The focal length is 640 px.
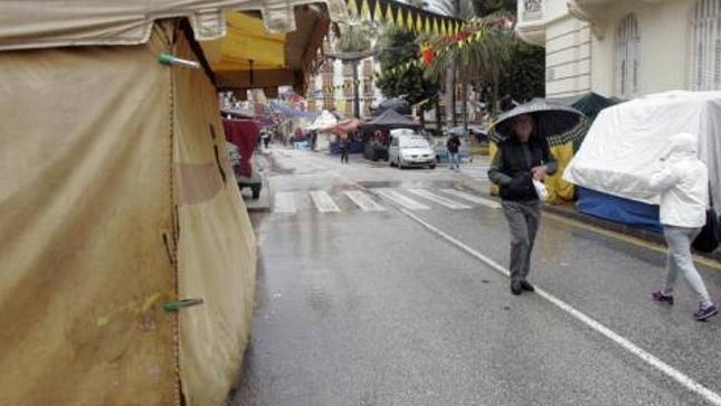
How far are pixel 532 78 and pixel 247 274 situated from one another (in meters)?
40.1

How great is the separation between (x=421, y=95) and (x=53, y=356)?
4920 centimetres

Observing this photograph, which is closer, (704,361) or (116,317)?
(116,317)

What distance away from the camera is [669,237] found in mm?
5889

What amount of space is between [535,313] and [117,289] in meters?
4.03

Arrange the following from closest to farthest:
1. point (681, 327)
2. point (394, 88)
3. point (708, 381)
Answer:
point (708, 381) → point (681, 327) → point (394, 88)

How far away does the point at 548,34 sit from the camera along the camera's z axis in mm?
20532

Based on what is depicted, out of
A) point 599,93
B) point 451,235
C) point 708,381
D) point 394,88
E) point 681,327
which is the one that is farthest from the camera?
point 394,88

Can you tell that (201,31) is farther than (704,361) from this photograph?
No

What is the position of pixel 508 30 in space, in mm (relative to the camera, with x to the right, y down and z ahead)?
(8712, -10187, 37426)

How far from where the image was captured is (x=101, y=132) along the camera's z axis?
10.2 ft

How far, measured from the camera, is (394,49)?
165ft

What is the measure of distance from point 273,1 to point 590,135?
10.1 meters

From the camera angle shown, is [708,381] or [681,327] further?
[681,327]

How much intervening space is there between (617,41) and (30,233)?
54.9 ft

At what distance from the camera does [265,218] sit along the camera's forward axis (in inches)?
541

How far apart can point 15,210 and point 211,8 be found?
1360 mm

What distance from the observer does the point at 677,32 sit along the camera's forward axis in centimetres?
1419

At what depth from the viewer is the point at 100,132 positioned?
3.10 m

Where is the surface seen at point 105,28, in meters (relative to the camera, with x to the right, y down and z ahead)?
(-1.23, -0.84, 3.01)

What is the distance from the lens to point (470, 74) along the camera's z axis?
125ft

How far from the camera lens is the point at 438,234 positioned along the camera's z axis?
10.8 meters

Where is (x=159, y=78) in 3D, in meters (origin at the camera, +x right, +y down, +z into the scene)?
(-1.02, -0.63, 3.19)
